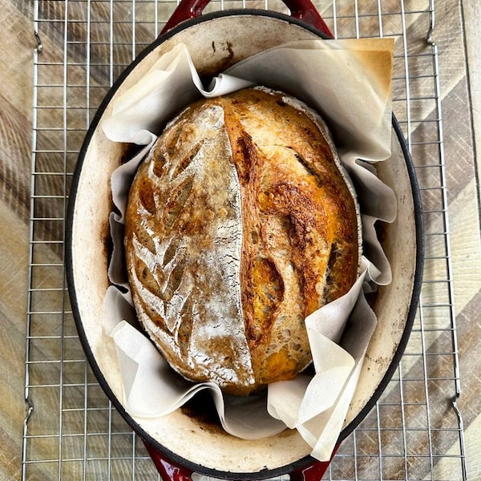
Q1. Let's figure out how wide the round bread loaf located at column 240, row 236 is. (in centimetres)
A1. It measures about 15.4 cm.

